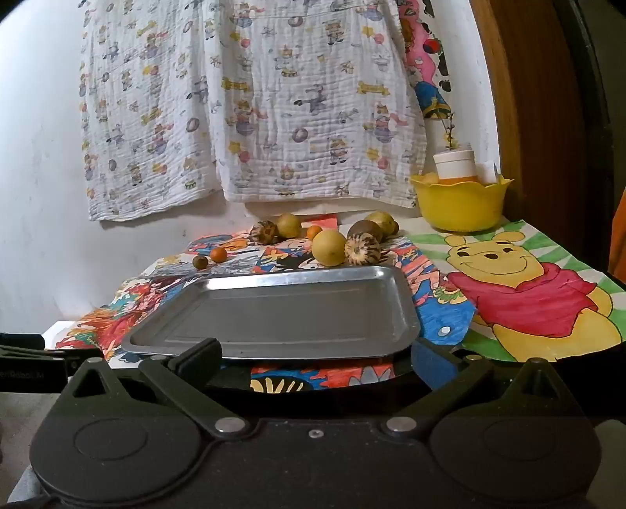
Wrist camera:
1. How far do you reckon pixel (470,209) is from pixel (482,345) (inches)? Return JSON.
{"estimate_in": 12.5}
2. What's the z-distance of pixel (482,345) from the camera (inches)? Return JSON.
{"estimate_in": 8.5}
3. Straight-line distance, pixel (326,317) to pixel (423,310) (inches)? Return JSON.
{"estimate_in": 4.0}
4. Next, the distance between pixel (407,260) and pixel (371,53). [inches] Return JSON.
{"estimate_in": 18.4}
5. Judging by depth only, is pixel (90,279) nearer to the viewer than pixel (371,53)? Return JSON.
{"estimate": false}
6. Work out how far pixel (407,260) is from the camera's viewpoint. [inches] Return JSON.
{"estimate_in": 15.6}
